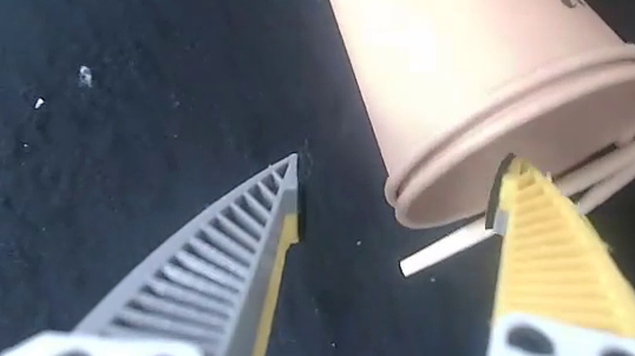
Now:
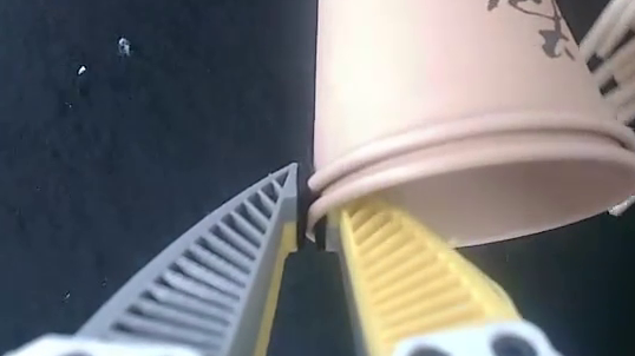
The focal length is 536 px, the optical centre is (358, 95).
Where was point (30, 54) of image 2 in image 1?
out of view
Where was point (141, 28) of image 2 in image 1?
[105, 54]
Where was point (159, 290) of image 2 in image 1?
on the gripper
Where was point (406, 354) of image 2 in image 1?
on the gripper
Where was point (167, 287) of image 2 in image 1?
on the gripper
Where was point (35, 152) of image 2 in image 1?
out of view
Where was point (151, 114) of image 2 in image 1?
[111, 156]
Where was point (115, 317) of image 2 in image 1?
on the gripper
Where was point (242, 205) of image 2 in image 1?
on the gripper
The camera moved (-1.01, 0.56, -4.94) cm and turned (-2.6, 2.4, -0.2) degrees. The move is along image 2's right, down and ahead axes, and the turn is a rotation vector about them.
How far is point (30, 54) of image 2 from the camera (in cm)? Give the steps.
Match in image 1: out of view, so can't triangulate
Depth ≈ 32.9 cm
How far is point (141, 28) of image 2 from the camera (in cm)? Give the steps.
Match in image 1: (105, 54)
Lens distortion: small
Without the rotation = (105, 54) rotated by (2.6, -2.4, 0.2) degrees = (76, 27)
Disparity in x = 76 - 141 = -65 px
Pixels from centre = 76 - 358 = -282 px
Depth = (focal length * move right - pixels from centre * move ahead) / disparity = (536 * (-1.01) - (-282) * (-4.94)) / (-65) = (-541.36 - 1393.08) / (-65) = -1934.44 / (-65) = 29.8 cm
